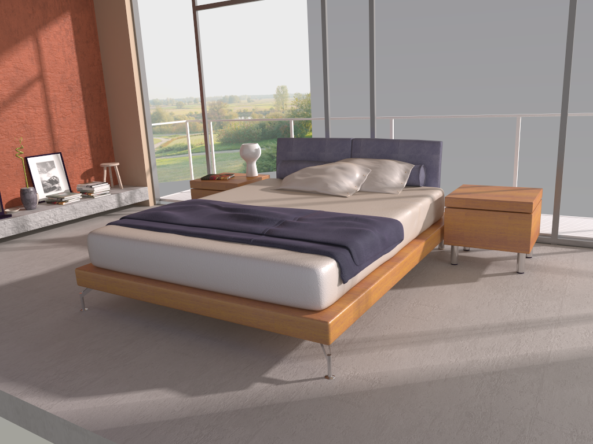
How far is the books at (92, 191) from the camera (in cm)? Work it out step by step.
Opposite edges: (77, 190), (110, 189)
Physical size: about 41.3 cm
Size in pixels = sqrt((110 - 77)^2 + (190 - 189)^2) = 33 px
Focal length: about 510 px
Distance = focal length * physical size / size in pixels = 510 * 41.3 / 33 = 638.3 cm
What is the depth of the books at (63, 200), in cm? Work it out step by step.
Opposite edges: (45, 200), (80, 198)
Physical size: about 41.5 cm
Size in pixels = sqrt((80 - 45)^2 + (200 - 198)^2) = 35 px
Distance = focal length * physical size / size in pixels = 510 * 41.5 / 35 = 604.7 cm
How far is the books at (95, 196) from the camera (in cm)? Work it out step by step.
Opposite edges: (81, 196), (110, 195)
Physical size: about 36.1 cm
Size in pixels = sqrt((110 - 81)^2 + (196 - 195)^2) = 29 px
Distance = focal length * physical size / size in pixels = 510 * 36.1 / 29 = 634.9 cm
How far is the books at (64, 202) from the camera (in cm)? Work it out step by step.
Opposite edges: (46, 202), (79, 200)
Physical size: about 39.9 cm
Size in pixels = sqrt((79 - 46)^2 + (202 - 200)^2) = 33 px
Distance = focal length * physical size / size in pixels = 510 * 39.9 / 33 = 616.6 cm
